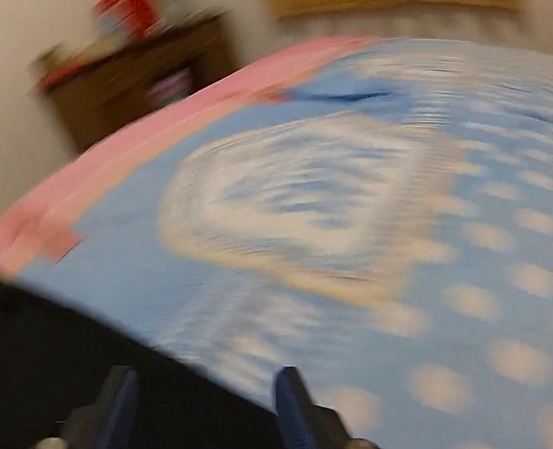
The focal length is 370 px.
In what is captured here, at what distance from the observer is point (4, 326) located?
0.958ft

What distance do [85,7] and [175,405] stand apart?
2.558 meters

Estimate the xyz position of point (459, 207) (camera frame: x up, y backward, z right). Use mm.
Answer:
(20, -311, 167)

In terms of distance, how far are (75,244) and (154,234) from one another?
4.34 inches

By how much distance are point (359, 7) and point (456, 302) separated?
6.546 ft

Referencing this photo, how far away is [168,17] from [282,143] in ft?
7.349

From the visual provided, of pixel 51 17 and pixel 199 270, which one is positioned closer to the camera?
pixel 199 270

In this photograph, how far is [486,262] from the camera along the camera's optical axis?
25.0 centimetres

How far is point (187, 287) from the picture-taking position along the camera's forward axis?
30.2cm

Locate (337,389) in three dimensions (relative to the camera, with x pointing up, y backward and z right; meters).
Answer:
(-0.094, -0.202, 0.039)

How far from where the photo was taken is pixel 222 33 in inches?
85.56

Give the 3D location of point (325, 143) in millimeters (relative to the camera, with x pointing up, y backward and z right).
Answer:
(101, -459, 64)

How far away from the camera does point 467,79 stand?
61.9cm

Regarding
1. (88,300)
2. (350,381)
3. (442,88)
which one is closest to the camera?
(350,381)

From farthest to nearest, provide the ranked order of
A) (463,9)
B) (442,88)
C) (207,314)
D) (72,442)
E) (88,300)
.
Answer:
(463,9) > (442,88) > (88,300) > (207,314) > (72,442)

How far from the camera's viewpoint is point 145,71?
5.896 feet

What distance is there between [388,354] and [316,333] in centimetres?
5.2

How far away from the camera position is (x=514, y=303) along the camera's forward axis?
0.213m

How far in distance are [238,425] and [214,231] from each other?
21.3 cm

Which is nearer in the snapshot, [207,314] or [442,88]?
[207,314]

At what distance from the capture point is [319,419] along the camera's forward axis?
8.6 cm

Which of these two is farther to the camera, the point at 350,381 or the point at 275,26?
the point at 275,26

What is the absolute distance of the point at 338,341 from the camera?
0.230m
